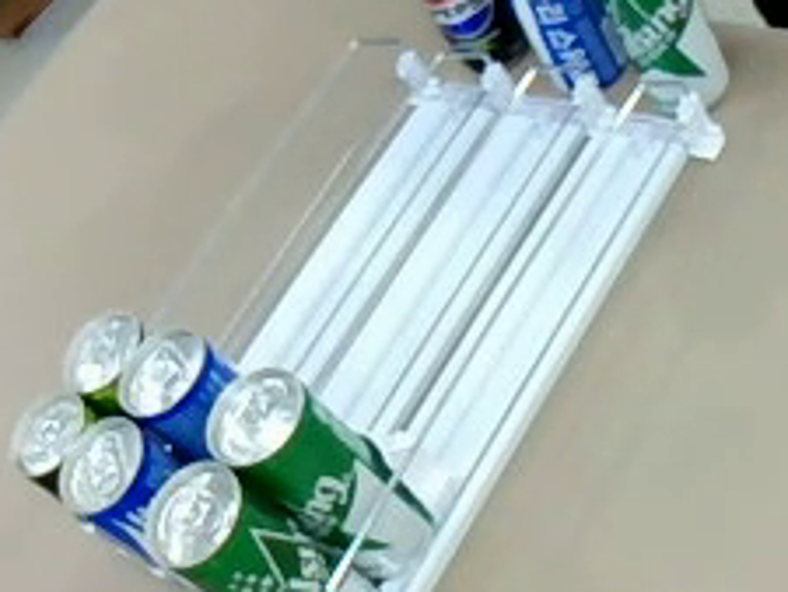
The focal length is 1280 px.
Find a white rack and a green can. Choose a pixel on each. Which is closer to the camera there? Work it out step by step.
White rack: pixel (439, 285), depth ~ 75.9 cm
Green can: pixel (292, 450), depth ~ 55.5 cm
Compare the depths: 55.5 < 75.9
Closer: green can
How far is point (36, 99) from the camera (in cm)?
109.6
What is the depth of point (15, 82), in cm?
287.3
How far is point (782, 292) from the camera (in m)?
0.670
